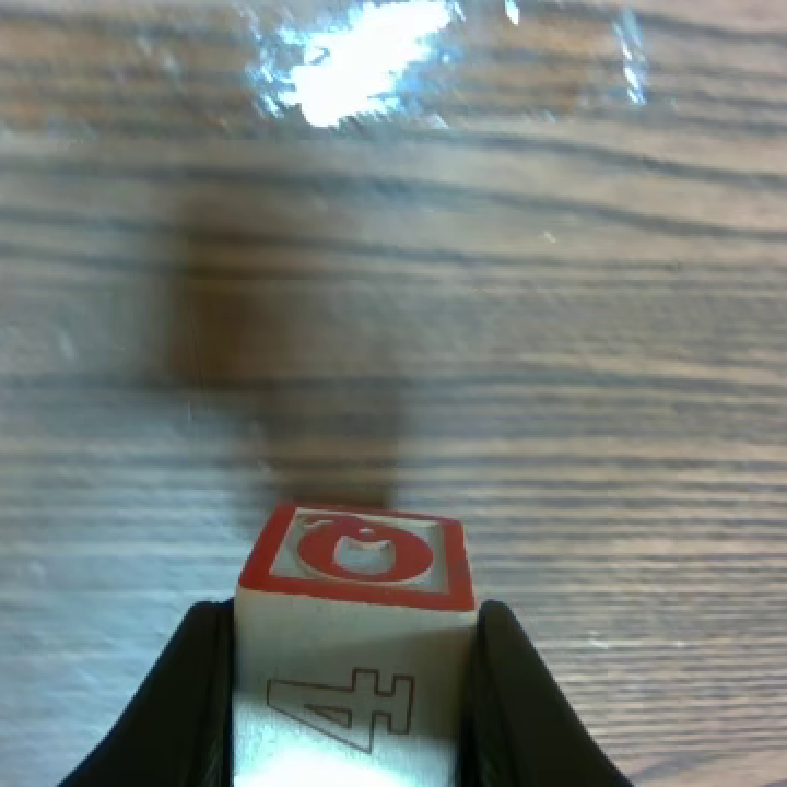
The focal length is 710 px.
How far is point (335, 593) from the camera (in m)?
0.083
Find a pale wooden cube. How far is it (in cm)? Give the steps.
Location: (355, 591)
Endpoints: (236, 645), (465, 650)
Size in pixels = sqrt((465 - 236)**2 + (650 - 645)**2) = 229 px
Physical size ~ 2.7 cm
Distance from the camera = focal length * physical size / size in pixels = 710 * 2.7 / 229 = 8.4 cm
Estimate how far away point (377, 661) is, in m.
0.082
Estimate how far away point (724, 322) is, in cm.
13.4
